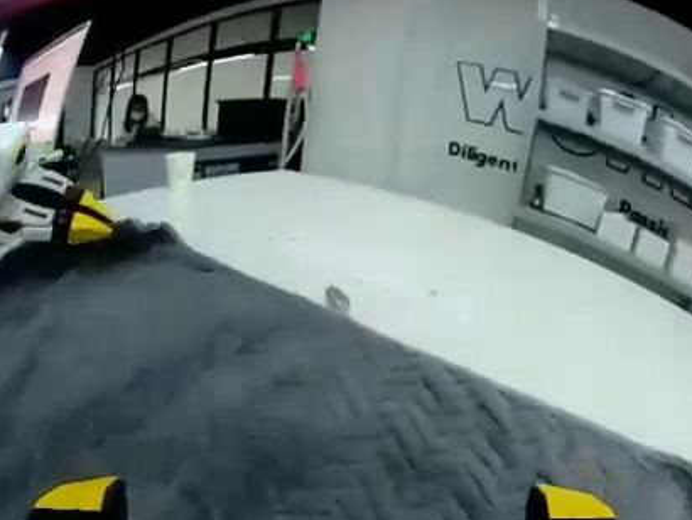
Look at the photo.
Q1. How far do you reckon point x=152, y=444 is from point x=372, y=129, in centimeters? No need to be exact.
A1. 276 cm.

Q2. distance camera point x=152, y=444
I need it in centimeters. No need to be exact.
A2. 15 cm.

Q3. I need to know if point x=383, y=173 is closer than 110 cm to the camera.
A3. No.

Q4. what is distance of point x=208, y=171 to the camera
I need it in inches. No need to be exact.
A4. 91 in.

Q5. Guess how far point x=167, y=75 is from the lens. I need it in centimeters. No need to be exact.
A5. 437 cm.

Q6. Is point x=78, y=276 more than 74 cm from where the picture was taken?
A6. No.

